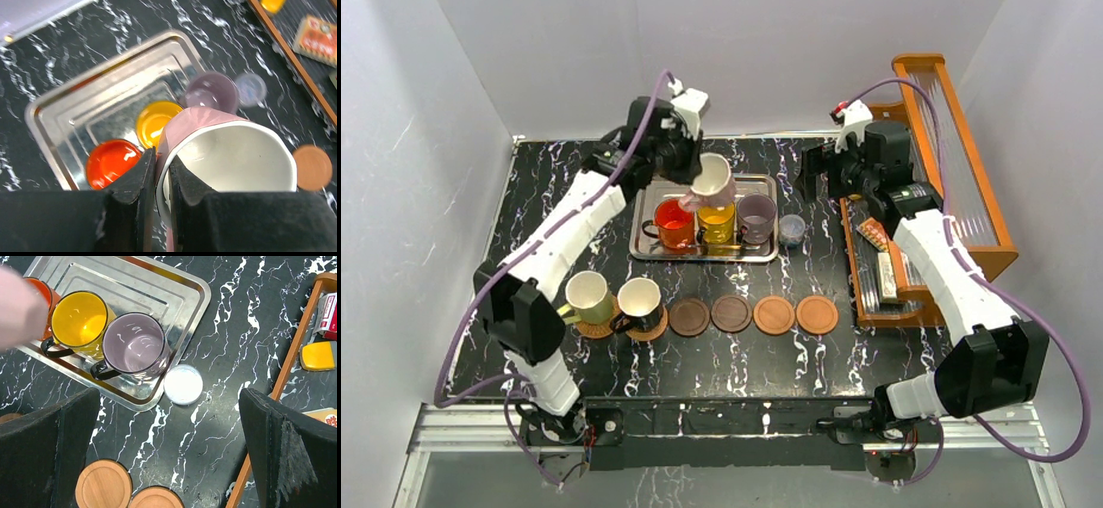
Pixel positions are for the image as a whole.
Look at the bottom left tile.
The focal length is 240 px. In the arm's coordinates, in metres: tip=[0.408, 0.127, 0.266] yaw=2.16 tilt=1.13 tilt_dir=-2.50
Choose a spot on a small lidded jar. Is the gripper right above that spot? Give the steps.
Small lidded jar: pixel (183, 384)
Spot straight below the gripper: (190, 413)
Gap right in the image ≈ -0.006 m
Gap up in the image ≈ 0.038 m
Image right, in the arm's axes = (cos(yaw), sin(yaw)) = (cos(2.16), sin(2.16)) = (-0.556, 0.831)
Image up, in the arm's axes = (-sin(yaw), cos(yaw)) = (-0.831, -0.556)
Move = gap right · image right + gap up · image up = -0.006 · (-0.556, 0.831) + 0.038 · (-0.831, -0.556) = (-0.028, -0.026) m
Target = tip + move = (0.408, 0.127) + (-0.028, -0.026) = (0.380, 0.101) m
Length of the move = √((-0.028)² + (-0.026)²) = 0.038 m
Lined up (within 0.02 m)? 0.038 ≥ 0.02, so no
